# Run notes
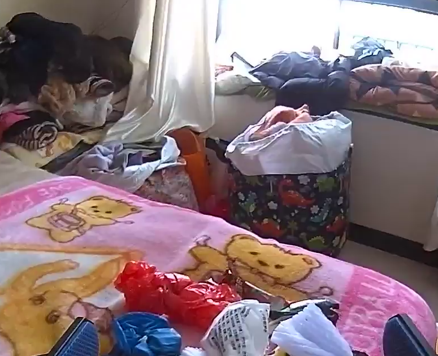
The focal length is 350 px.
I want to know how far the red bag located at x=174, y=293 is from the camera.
From the lens, the red bag located at x=174, y=293 is about 362 mm away.
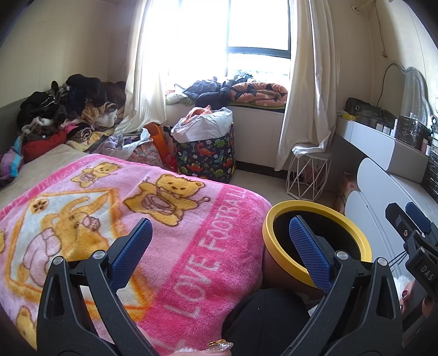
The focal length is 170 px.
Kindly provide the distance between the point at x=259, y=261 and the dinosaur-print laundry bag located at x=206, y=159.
A string stretched from the point at x=259, y=261 to the dinosaur-print laundry bag located at x=206, y=159 would measure 1047 mm.
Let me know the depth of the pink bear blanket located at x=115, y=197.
Along the camera's viewing axis, the pink bear blanket located at x=115, y=197 is 415 mm out.
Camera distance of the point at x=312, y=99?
The depth at the point at x=312, y=99 is 1068 mm.
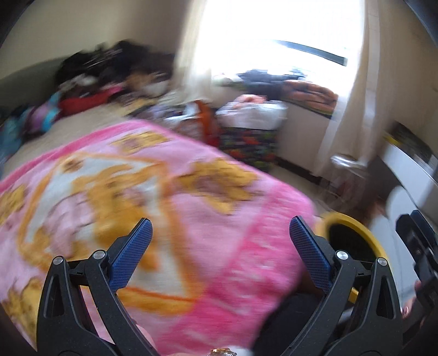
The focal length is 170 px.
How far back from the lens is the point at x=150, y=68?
The point at x=150, y=68 lies at roughly 1325 mm from the camera.
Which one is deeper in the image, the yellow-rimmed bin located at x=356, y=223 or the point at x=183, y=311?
When the point at x=183, y=311 and the yellow-rimmed bin located at x=356, y=223 are compared by camera distance, the farther is the yellow-rimmed bin located at x=356, y=223.
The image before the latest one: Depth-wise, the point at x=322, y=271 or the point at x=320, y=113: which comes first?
The nearer to the camera, of the point at x=322, y=271 and the point at x=320, y=113, is the point at x=322, y=271.
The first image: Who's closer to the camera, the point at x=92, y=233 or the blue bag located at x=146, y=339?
Comparing the point at x=92, y=233 with the blue bag located at x=146, y=339, the nearer to the camera is the blue bag located at x=146, y=339.
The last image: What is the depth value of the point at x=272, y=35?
The depth at the point at x=272, y=35 is 1629 mm.
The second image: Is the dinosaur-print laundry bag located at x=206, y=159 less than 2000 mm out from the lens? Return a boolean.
True
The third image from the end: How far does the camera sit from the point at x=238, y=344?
Seen from the camera, the point at x=238, y=344 lies at a depth of 261 mm.
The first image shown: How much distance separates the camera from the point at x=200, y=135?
The point at x=200, y=135 is at a depth of 1879 mm.
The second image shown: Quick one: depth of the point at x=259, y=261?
Along the camera's viewing axis, the point at x=259, y=261 is 306 mm out.
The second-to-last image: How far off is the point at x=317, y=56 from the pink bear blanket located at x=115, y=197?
Taking depth into account, the pink bear blanket located at x=115, y=197 and the point at x=317, y=56 are 1463 mm apart.
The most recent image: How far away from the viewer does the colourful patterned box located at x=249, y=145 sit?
The colourful patterned box located at x=249, y=145 sits 1245 mm from the camera.
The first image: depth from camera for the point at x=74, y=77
The distance between the camera and the point at x=74, y=77 comes out to 1586 mm.
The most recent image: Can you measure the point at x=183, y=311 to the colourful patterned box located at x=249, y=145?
A string stretched from the point at x=183, y=311 to the colourful patterned box located at x=249, y=145 would measure 1183 mm.
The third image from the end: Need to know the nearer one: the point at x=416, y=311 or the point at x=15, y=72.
When the point at x=416, y=311 and the point at x=15, y=72 are compared by distance to the camera, the closer is the point at x=416, y=311.
